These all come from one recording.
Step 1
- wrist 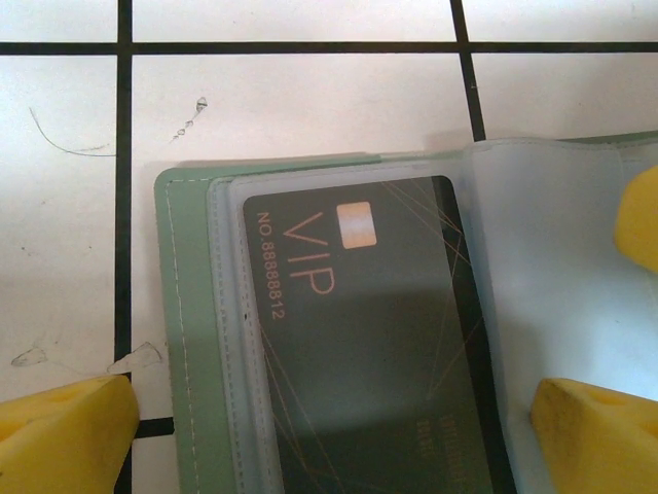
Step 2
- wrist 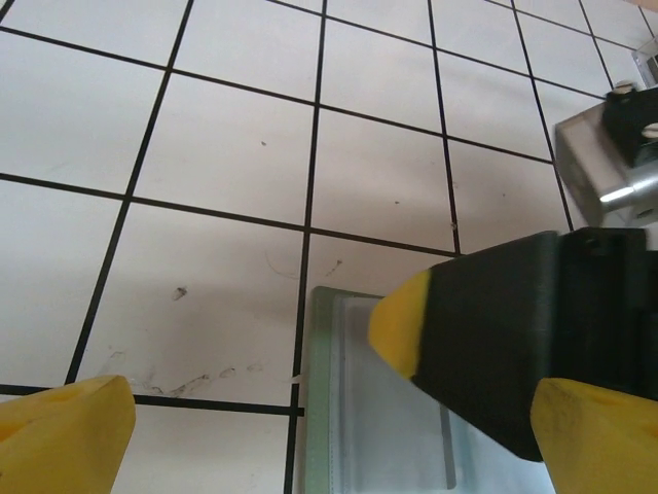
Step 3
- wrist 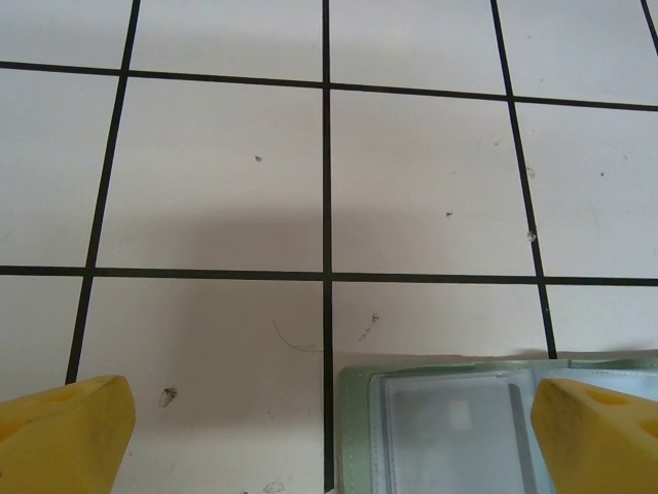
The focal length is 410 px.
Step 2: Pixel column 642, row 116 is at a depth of 5.2 inches.
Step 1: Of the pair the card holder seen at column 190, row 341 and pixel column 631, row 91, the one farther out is pixel column 631, row 91.
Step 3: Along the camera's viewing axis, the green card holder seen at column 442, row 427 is 6.3 inches out.
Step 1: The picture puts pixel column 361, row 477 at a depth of 3.5 inches.
